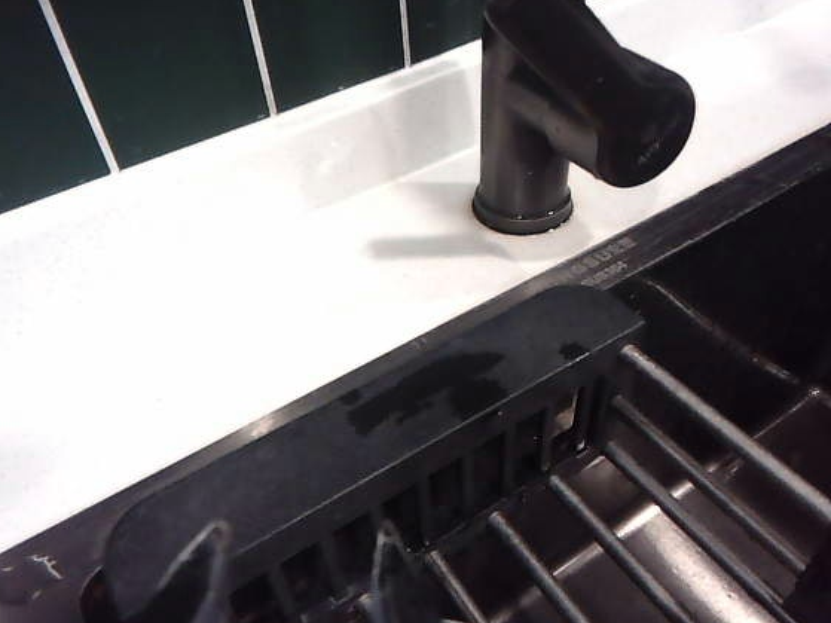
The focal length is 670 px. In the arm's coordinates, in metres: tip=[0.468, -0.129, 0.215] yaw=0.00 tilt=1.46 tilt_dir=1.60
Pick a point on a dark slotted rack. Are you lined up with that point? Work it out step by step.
Dark slotted rack: pixel (474, 443)
Spot straight below the gripper: below the image
Offset right in the image ≈ 0.027 m
Offset up in the image ≈ 0.112 m
Image right, in the arm's axes = (cos(yaw), sin(yaw)) = (cos(0.00), sin(0.00)) = (1.000, 0.000)
Image up, in the arm's axes = (-sin(yaw), cos(yaw)) = (0.000, 1.000)
Move = offset right × image right + offset up × image up = 0.027 × (1.000, 0.000) + 0.112 × (0.000, 1.000) = (0.027, 0.112) m
New position = tip + move = (0.468, -0.129) + (0.027, 0.112) = (0.495, -0.017) m
Length of the move = √(0.027² + 0.112²) = 0.115 m
Lined up (within 0.02 m)? 0.115 ≥ 0.02, so no
